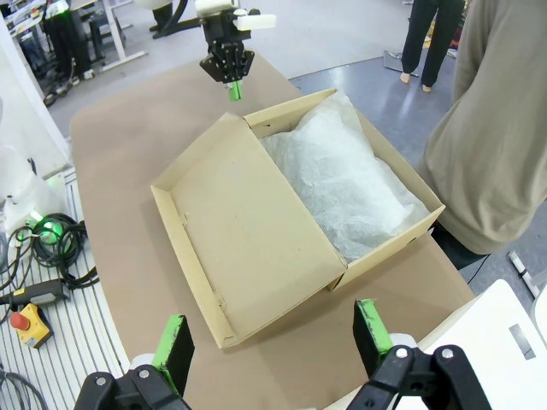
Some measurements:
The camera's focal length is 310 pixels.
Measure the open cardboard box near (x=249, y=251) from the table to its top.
4.6 inches
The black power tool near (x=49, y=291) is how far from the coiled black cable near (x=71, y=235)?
6.4 inches
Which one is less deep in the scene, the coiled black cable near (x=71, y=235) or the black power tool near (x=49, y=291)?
the black power tool
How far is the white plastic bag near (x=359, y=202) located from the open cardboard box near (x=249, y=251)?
7.5 inches
